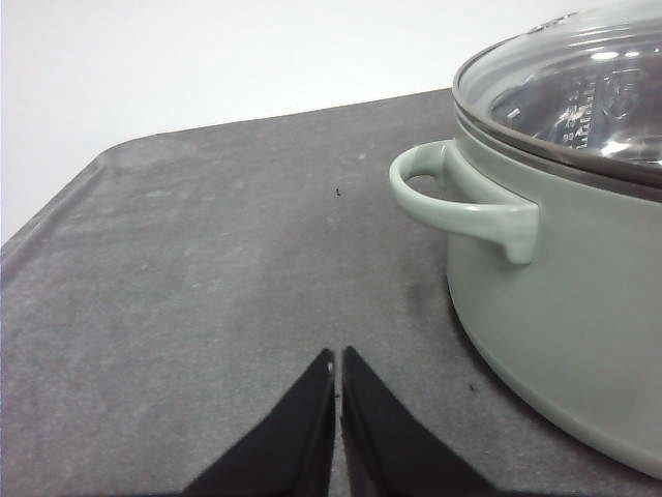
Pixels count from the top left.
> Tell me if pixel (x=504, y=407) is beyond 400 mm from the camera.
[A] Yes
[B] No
[B]
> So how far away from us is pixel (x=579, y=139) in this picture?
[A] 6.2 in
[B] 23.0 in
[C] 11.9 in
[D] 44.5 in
[C]
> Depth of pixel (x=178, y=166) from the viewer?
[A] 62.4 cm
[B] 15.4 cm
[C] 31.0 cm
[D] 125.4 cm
[A]
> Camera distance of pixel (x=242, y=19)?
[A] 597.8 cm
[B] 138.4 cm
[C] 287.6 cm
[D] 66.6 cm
[D]
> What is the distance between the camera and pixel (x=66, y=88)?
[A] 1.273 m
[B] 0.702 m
[B]
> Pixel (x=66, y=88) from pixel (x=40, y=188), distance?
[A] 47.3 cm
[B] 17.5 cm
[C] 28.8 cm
[B]
